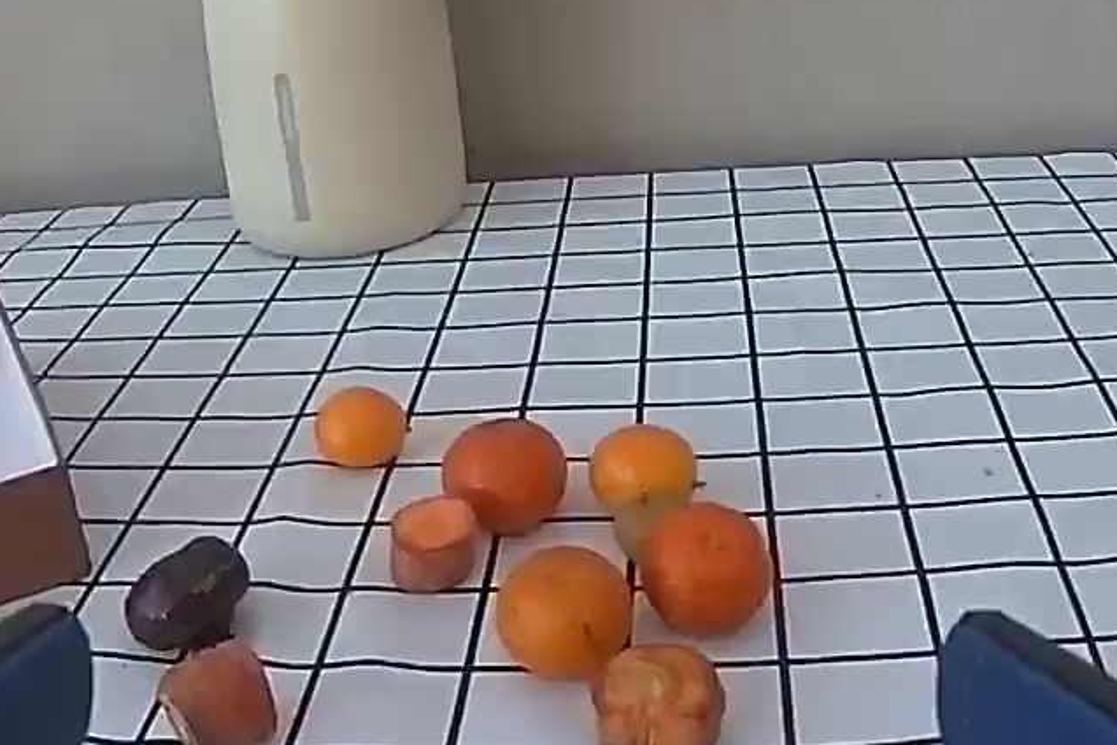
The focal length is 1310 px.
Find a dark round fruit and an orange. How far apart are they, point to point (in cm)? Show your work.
Dark round fruit: pixel (186, 603), depth ≈ 38.7 cm
Orange: pixel (567, 603), depth ≈ 36.5 cm
Offset across the image ≈ 11.6 cm
Depth offset = 38.7 - 36.5 = 2.2 cm
Straight-line distance = √(offset across the image² + depth offset²) = √(11.6² + 2.2²) = 11.8 cm
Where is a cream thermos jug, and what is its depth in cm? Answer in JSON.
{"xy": [323, 2], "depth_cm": 64.3}
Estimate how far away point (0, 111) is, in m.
0.836
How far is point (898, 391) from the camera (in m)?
0.512
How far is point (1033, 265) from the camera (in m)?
0.604
